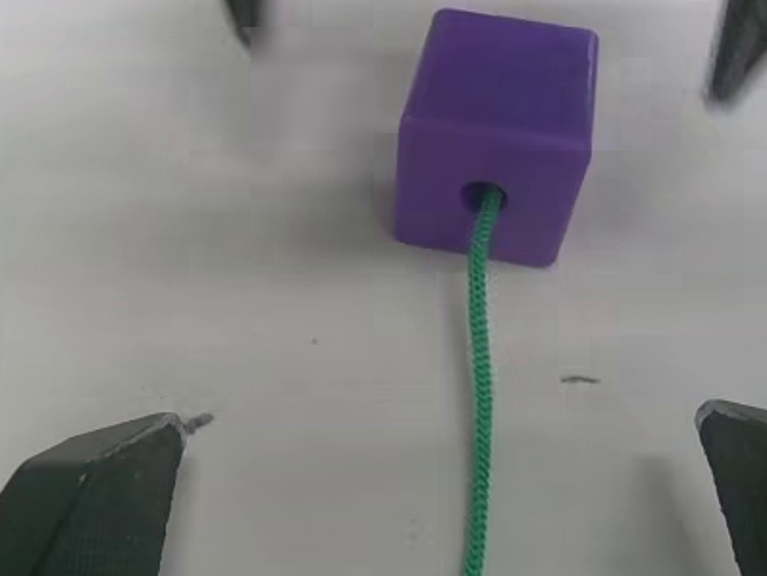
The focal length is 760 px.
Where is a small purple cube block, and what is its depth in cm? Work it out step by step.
Location: (500, 106)
Edge pixels: (400, 123), (591, 152)
Size in pixels = √((591 - 400)² + (152 - 123)²) = 193 px
Physical size ≈ 2.9 cm
Distance = focal length · physical size / size in pixels = 760 · 2.9 / 193 = 11.4 cm
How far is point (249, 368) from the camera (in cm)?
12.3
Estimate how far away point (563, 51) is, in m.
0.123
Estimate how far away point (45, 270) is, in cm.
13.4
